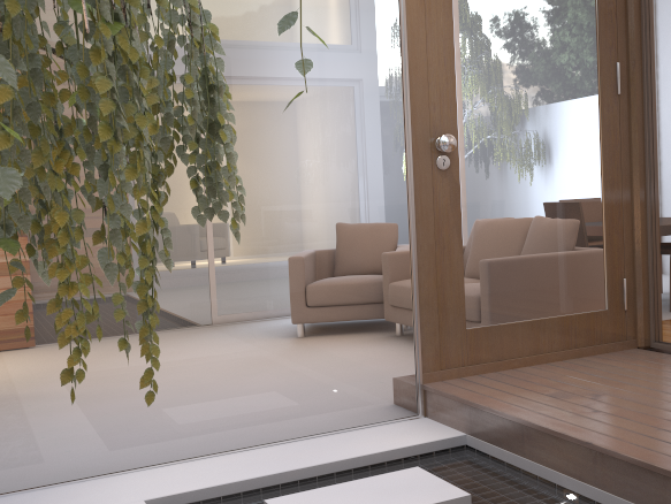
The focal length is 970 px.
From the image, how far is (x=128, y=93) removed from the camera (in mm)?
1244

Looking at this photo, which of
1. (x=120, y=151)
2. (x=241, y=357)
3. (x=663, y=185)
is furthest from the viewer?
(x=663, y=185)

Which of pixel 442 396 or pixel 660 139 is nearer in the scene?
pixel 442 396

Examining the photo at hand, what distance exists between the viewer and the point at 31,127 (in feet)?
4.34

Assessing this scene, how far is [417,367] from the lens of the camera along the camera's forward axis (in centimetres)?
400

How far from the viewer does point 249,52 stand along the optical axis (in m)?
3.76

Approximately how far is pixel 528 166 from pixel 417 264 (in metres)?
0.66

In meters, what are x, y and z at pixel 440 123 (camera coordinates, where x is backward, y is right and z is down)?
(-4.00, 0.41, -0.52)

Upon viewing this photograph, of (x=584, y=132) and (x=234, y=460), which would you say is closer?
(x=234, y=460)

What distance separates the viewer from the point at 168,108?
5.39 ft

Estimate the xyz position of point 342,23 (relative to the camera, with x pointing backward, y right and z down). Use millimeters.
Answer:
(-3863, 19, -876)

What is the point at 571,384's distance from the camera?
12.1 feet

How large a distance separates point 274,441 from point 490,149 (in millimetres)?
1432

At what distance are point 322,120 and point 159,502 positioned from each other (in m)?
1.47

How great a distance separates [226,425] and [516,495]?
122 centimetres

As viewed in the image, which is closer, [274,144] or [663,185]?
[274,144]

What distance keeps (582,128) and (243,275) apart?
1.58 meters

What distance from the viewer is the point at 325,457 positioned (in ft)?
11.7

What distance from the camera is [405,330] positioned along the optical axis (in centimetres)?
399

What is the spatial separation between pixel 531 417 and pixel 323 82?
5.01 ft

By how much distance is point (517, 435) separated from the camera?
3.27m

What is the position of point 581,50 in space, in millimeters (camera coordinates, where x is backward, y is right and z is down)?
(-4207, 1052, -904)

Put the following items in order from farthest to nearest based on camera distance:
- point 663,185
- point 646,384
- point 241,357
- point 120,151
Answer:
point 663,185
point 241,357
point 646,384
point 120,151
